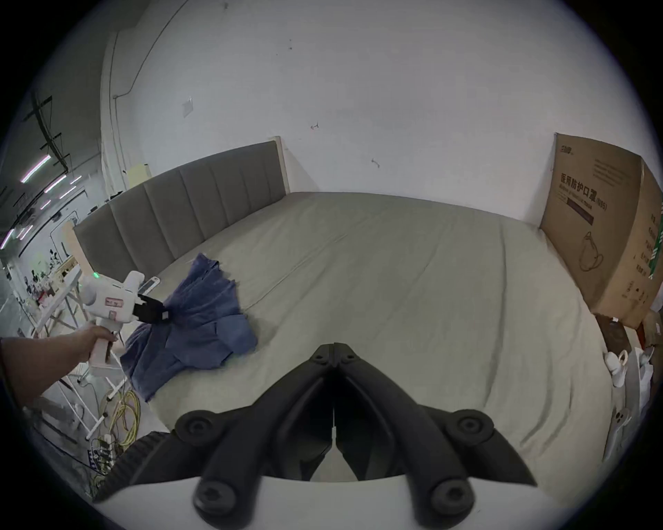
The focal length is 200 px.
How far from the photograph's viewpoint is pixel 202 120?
3.834ft

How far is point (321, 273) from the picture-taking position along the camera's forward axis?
479 mm

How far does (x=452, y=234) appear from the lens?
57.4 cm

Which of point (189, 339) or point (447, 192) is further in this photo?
point (447, 192)

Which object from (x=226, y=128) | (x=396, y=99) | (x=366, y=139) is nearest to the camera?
(x=396, y=99)

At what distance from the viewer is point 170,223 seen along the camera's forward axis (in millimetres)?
599

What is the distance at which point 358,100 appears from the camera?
735 millimetres

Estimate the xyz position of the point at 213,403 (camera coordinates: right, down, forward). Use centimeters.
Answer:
(-19.3, 22.8, 23.1)

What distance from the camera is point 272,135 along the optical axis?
104.5 centimetres

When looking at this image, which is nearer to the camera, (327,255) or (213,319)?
(213,319)

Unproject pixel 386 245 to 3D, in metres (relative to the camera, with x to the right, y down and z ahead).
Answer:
(0.159, -0.058, 0.555)

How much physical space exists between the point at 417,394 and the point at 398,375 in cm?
4.4

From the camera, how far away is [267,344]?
0.328 metres

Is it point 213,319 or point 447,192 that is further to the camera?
point 447,192

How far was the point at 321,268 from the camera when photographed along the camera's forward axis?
0.495 meters

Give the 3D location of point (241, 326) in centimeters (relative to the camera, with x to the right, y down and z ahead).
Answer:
(-17.4, 11.8, 34.2)

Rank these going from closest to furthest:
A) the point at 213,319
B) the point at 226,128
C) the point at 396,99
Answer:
1. the point at 213,319
2. the point at 396,99
3. the point at 226,128

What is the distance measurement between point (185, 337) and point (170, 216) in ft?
1.810

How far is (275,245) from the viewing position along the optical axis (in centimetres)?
62.8

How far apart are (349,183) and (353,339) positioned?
926 mm

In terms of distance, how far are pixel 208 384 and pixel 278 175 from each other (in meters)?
1.137

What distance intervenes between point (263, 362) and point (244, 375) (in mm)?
42

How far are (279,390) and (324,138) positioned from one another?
1145 millimetres
